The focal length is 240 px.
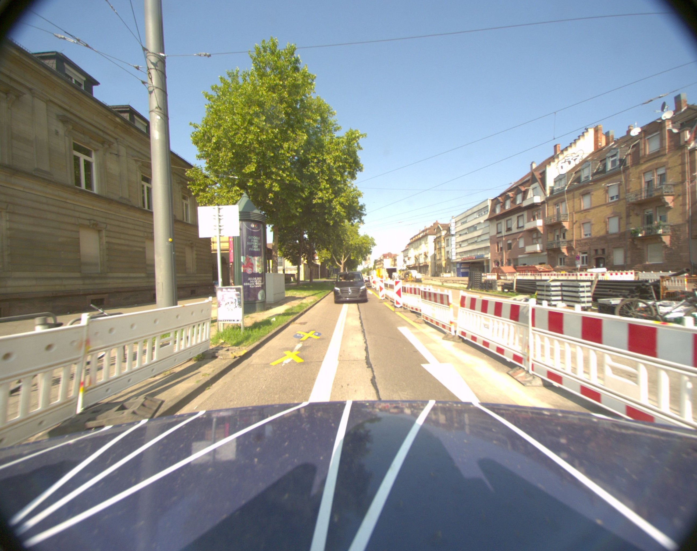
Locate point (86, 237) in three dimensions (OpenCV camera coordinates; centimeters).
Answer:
(-1237, -189, 1149)

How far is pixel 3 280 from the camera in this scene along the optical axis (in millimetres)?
8520

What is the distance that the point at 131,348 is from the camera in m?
3.04

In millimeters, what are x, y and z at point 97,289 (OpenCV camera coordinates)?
(-12003, 549, 11648)

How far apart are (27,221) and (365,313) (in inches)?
528

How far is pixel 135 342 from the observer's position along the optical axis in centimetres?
310

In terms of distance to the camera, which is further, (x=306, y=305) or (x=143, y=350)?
(x=306, y=305)

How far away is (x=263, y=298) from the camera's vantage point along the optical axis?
36.3 feet

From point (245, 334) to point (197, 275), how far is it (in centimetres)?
1596

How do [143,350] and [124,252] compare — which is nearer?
[143,350]

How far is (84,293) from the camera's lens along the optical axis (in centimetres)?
1095

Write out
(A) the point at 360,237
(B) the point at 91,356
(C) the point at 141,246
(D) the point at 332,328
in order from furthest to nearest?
(A) the point at 360,237 → (C) the point at 141,246 → (D) the point at 332,328 → (B) the point at 91,356

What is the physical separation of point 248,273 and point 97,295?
7.73 m

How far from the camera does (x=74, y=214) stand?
1074 cm

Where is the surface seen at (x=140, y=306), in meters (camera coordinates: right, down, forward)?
(-11.80, 1.57, 13.80)

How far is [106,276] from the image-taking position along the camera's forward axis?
39.7ft

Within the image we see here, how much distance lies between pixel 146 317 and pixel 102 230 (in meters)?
5.76

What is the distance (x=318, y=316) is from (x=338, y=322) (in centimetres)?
167

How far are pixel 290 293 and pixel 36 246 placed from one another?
1374 centimetres

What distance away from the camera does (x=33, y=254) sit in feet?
30.5

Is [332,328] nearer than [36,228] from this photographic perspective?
Yes

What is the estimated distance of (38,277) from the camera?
9459mm

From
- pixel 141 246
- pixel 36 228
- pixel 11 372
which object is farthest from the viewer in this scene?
pixel 141 246
